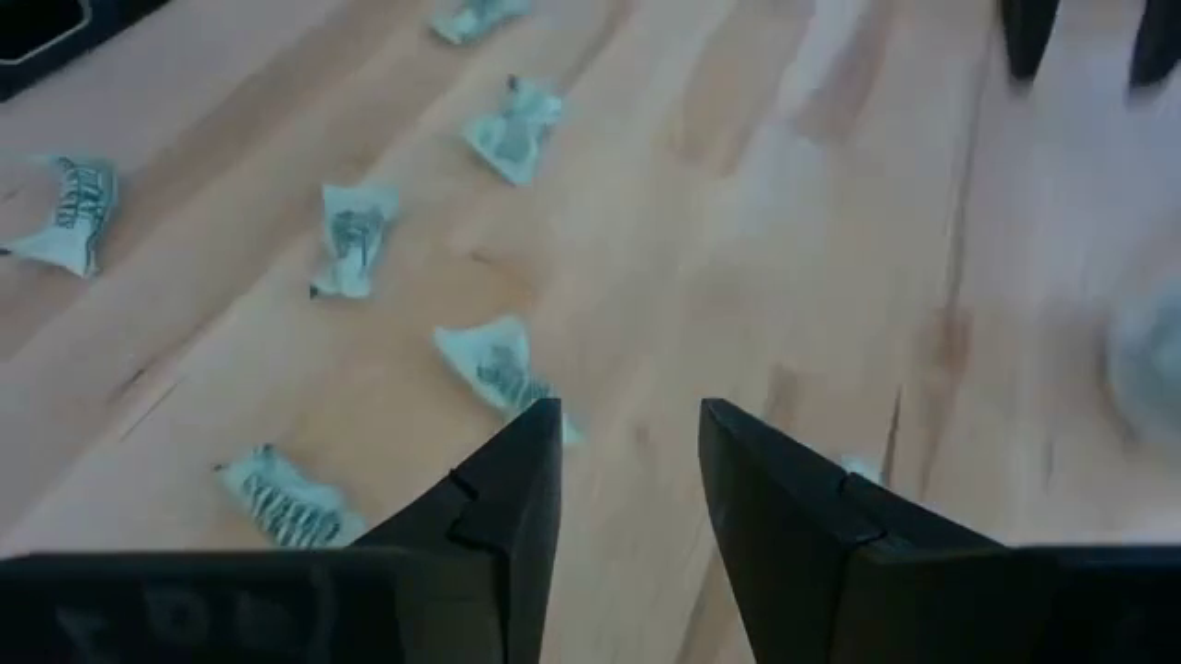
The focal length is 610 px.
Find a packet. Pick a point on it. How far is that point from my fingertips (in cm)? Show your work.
Where the fingertips would meet: pixel (645, 432), depth: about 10.9 cm
Packet: pixel (486, 351), depth: about 20.1 cm
Ahead = object depth - fingertip depth = 20.1 - 10.9 = 9.2 cm
Right of the fingertips: about -4.4 cm
Down from the fingertips: about -1.1 cm
Straight-line distance = sqrt(ahead^2 + right^2 + down^2) = sqrt(9.2^2 + (-4.4)^2 + (-1.1)^2) = 10.3 cm
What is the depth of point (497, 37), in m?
0.297
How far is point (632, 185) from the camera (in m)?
0.256
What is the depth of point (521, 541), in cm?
6.5
